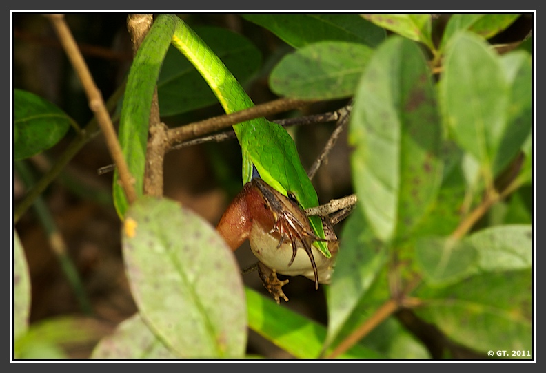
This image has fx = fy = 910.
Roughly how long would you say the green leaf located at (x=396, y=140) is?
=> 0.047 m
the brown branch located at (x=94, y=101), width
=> 0.003 m
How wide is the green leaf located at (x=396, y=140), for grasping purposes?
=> 0.021 m
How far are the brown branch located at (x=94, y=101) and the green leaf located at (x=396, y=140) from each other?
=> 0.074 m
